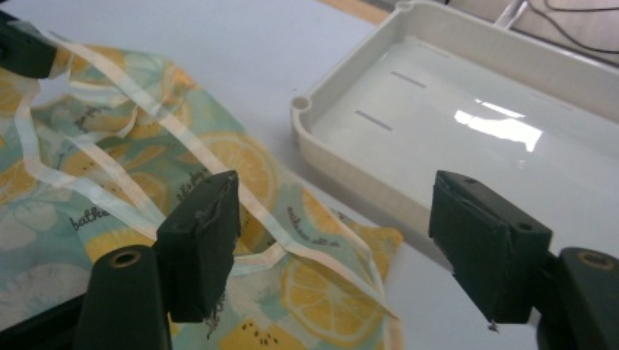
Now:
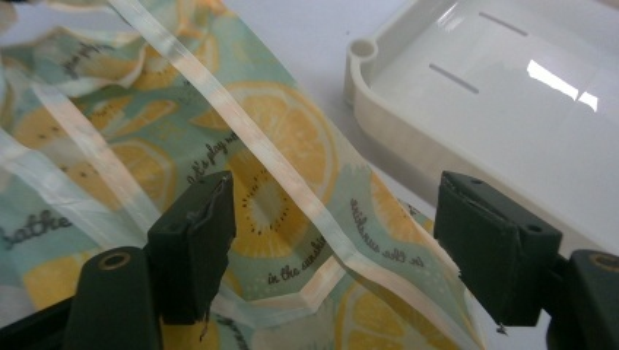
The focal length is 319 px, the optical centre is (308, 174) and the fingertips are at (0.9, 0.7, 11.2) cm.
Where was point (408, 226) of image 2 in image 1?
[330, 223]
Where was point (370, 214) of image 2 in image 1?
[302, 216]
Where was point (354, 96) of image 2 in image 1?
[298, 137]
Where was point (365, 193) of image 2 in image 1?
[298, 202]
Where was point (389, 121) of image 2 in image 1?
[322, 153]
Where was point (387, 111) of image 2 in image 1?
[319, 146]
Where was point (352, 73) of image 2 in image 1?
[294, 121]
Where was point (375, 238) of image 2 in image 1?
[306, 232]
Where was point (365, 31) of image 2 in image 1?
[302, 90]
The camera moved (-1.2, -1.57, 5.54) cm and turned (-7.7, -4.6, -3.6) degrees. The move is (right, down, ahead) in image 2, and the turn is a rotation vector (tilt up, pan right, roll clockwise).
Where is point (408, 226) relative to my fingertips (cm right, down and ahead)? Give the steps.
Same point in image 1: (330, 223)
Lens distortion: small
Without the rotation = (330, 223) rotated by (7.7, 4.6, 3.6) degrees = (354, 182)
Parallax in x = 354 - 408 = -54 px
Pixels from centre = 354 - 308 = 46 px
Depth = (focal length * move right - pixels from centre * move ahead) / parallax = (319 * (-1.2) - 46 * 5.54) / (-54) = (-382.8 - 254.84) / (-54) = -637.64 / (-54) = 11.8 cm
Right of the camera = (x - centre x) * depth / focal length = (408 - 308) * 11.8 / 319 = 3.7 cm
Down from the camera = (y - centre y) * depth / focal length = (226 - 174) * 11.8 / 319 = 1.9 cm
From the fingertips = (right, down, depth) - fingertips = (3.7, 1.9, 11.8) - (0.9, 0.7, 11.2) = (2.8, 1.2, 0.6) cm
Between the fingers? maybe
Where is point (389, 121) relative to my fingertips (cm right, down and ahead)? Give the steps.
Same point in image 1: (322, 153)
Lens distortion: small
Without the rotation = (322, 153) rotated by (7.7, 4.6, 3.6) degrees = (351, 111)
Parallax in x = 351 - 389 = -38 px
Pixels from centre = 351 - 308 = 43 px
Depth = (focal length * move right - pixels from centre * move ahead) / parallax = (319 * (-1.2) - 43 * 5.54) / (-38) = (-382.8 - 238.22) / (-38) = -621.02 / (-38) = 16.3 cm
Right of the camera = (x - centre x) * depth / focal length = (389 - 308) * 16.3 / 319 = 4.1 cm
Down from the camera = (y - centre y) * depth / focal length = (121 - 174) * 16.3 / 319 = -2.7 cm
From the fingertips = (right, down, depth) - fingertips = (4.1, -2.7, 16.3) - (0.9, 0.7, 11.2) = (3.2, -3.4, 5.1) cm
Between the fingers? no
